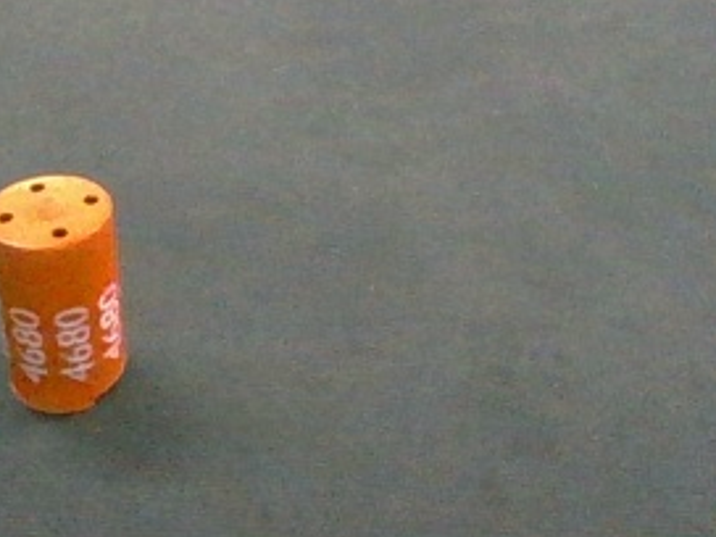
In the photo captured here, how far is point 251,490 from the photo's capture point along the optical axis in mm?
376

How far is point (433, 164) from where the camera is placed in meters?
0.57

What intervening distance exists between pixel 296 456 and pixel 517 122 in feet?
0.97

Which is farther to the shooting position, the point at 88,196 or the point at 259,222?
the point at 259,222

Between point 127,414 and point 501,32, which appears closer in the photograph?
point 127,414

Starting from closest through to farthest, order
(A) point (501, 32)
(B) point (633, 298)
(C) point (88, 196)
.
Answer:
(C) point (88, 196), (B) point (633, 298), (A) point (501, 32)

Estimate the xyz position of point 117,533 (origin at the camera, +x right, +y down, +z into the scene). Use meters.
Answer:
(-0.081, 0.088, 0.357)

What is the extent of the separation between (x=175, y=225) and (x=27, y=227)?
0.15m

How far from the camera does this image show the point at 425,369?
0.43m

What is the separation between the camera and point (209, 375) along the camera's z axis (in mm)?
419

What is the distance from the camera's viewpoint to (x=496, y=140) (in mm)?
597

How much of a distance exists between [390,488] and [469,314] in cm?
10.7

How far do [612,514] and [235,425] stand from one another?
5.36 inches

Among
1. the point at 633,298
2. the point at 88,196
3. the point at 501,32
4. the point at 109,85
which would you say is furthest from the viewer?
the point at 501,32

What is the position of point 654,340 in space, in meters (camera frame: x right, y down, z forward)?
(0.123, 0.029, 0.460)

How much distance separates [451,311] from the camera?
0.46m

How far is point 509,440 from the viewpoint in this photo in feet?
1.33

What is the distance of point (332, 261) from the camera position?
488 millimetres

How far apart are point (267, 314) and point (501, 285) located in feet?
0.35

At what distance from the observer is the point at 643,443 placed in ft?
1.35

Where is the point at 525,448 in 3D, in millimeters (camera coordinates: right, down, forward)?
(60, 65, 403)

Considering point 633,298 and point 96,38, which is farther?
point 96,38

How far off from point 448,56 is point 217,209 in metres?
0.24
